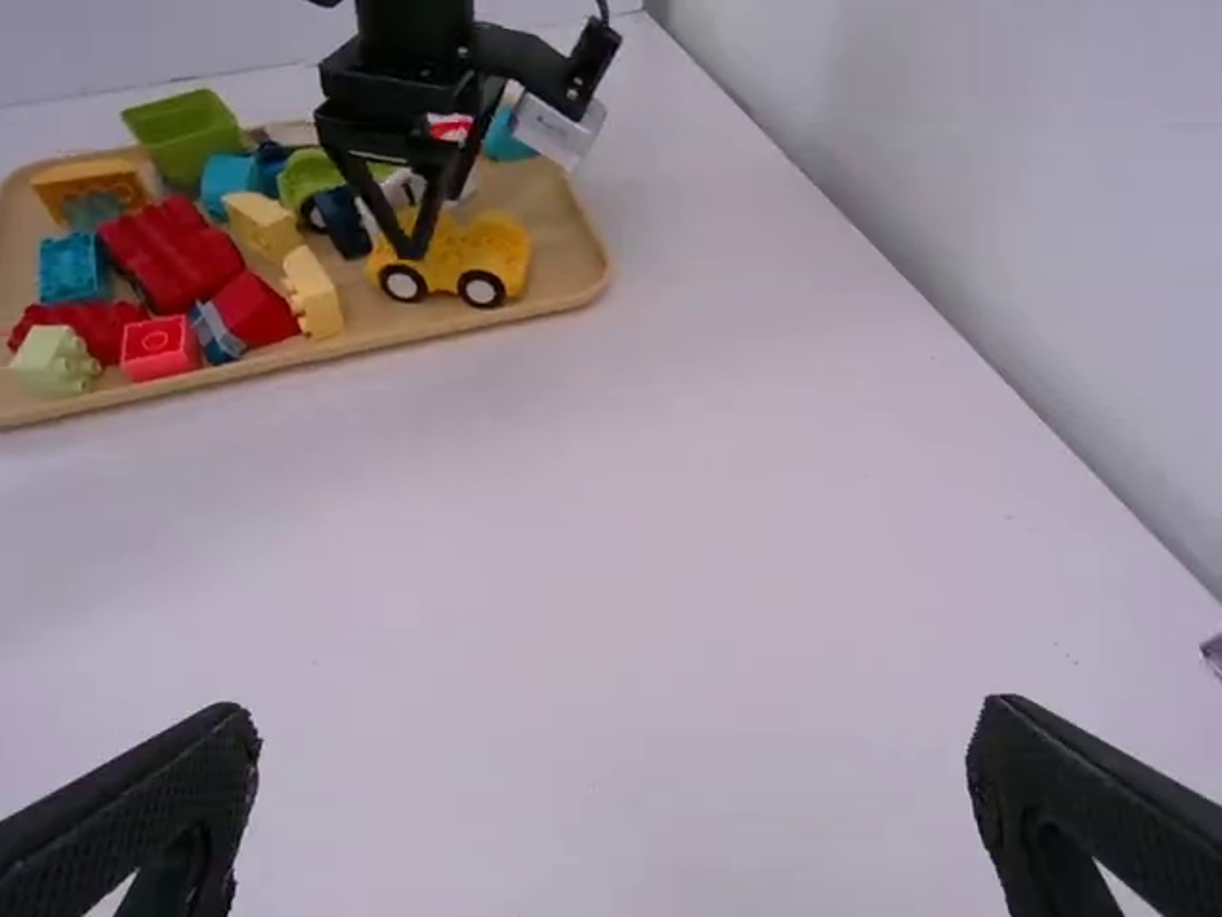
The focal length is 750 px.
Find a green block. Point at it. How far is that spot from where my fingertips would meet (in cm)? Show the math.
Where the fingertips would meet: at (618, 742), depth ≈ 9.5 cm
Green block: at (184, 136), depth ≈ 52.8 cm
Ahead = object depth - fingertip depth = 52.8 - 9.5 = 43.3 cm
Right of the fingertips ≈ -30.7 cm
Down from the fingertips ≈ -27.1 cm
Distance = √(ahead² + right² + down²) = √(43.3² + (-30.7)² + (-27.1)²) = 59.6 cm
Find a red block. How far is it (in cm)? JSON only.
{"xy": [168, 253], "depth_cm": 44.9}
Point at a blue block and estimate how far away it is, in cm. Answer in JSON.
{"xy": [75, 266], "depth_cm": 44.3}
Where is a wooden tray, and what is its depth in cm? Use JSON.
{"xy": [442, 321], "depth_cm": 44.0}
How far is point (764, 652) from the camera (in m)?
0.33
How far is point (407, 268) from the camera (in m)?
0.44
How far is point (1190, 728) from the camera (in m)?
0.31
